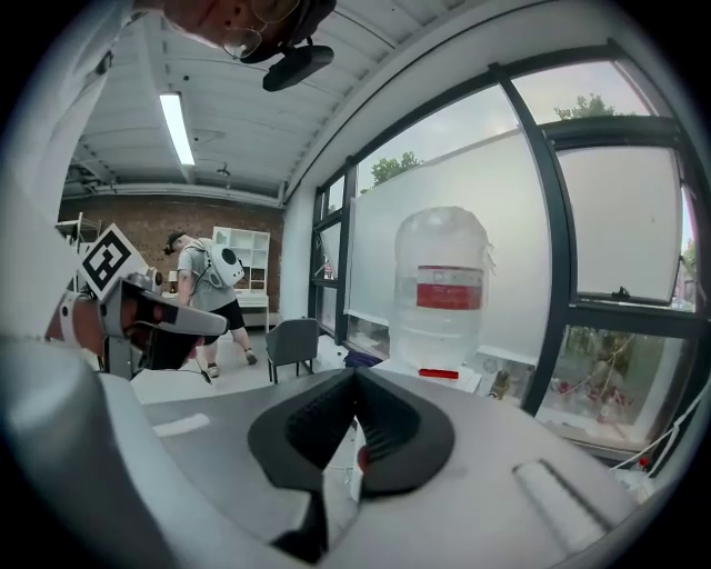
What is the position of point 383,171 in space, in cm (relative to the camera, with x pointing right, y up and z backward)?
(26.3, 107.5, -142.1)

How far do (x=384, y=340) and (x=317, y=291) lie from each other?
4.794 ft

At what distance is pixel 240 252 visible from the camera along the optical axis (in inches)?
102.60

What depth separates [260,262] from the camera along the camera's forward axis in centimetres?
284.3

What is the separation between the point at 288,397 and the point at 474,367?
112.8 centimetres

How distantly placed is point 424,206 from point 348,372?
1.228 meters

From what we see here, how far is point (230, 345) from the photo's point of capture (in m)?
2.170

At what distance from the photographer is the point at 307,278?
2527 mm

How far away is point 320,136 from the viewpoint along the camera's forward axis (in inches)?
59.73

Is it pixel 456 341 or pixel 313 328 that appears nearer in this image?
pixel 456 341

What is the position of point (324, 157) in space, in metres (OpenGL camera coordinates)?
(-0.388, 1.575, -1.778)

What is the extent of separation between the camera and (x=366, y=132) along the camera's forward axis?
1.360 meters

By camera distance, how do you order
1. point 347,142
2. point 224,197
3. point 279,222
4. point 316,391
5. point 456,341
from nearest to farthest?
1. point 316,391
2. point 456,341
3. point 347,142
4. point 224,197
5. point 279,222

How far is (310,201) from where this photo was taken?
2485 millimetres

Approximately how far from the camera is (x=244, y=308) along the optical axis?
269.8cm

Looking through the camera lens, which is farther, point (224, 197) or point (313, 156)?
point (224, 197)

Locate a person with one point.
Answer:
(206, 295)

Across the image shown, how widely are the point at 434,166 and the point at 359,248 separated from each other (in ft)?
3.234
